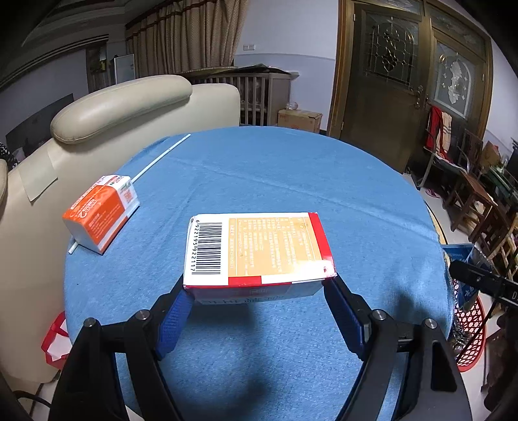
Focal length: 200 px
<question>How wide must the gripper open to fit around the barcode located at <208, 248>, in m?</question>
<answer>0.016 meters</answer>
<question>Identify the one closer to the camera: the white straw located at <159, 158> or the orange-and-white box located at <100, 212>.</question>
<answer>the orange-and-white box</answer>
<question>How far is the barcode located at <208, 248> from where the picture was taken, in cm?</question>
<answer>10.4 centimeters</answer>
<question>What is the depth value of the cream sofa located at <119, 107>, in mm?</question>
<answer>379 millimeters</answer>
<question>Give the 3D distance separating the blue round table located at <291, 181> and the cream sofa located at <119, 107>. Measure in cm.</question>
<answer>50.8 centimeters</answer>
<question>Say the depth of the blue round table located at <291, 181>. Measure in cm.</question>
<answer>40.7 centimeters</answer>
